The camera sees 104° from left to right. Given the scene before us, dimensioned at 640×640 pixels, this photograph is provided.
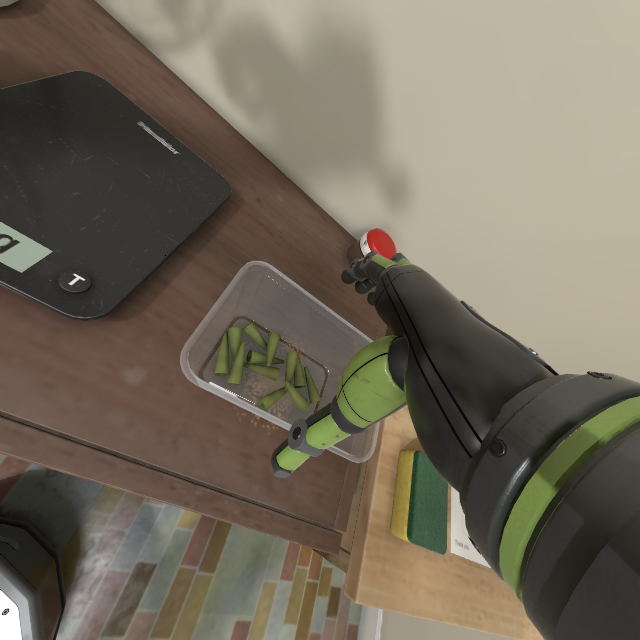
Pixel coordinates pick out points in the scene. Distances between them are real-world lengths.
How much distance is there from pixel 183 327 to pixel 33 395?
103 millimetres

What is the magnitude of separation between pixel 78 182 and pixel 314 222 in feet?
0.893

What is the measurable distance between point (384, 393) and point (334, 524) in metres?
0.242

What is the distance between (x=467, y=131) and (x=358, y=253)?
7.41 inches

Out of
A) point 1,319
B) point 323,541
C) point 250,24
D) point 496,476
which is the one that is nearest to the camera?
point 496,476

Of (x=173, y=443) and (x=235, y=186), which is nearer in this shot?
(x=173, y=443)

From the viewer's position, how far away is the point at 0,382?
16.2 cm

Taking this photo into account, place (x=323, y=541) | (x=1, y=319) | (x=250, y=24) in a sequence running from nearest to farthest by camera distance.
(x=1, y=319), (x=323, y=541), (x=250, y=24)

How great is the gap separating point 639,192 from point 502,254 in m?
0.138

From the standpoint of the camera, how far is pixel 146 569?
71.0 cm

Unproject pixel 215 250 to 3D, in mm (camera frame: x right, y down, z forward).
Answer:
(-119, -79, 280)

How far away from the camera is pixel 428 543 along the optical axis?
0.905 feet

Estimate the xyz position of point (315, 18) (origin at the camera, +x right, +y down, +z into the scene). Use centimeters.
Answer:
(-0.5, -31.2, 25.5)

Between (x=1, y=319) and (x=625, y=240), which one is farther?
(x=625, y=240)

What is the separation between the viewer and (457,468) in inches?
2.63

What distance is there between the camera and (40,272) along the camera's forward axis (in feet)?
0.580

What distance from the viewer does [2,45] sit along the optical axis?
8.88 inches

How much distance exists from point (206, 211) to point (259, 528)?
315 mm

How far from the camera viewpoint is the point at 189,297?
24.7 cm

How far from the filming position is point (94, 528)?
68.0 centimetres

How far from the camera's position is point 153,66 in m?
0.314

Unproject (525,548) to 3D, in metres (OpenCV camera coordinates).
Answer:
(0.041, 0.045, 0.049)

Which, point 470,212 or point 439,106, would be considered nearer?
point 439,106
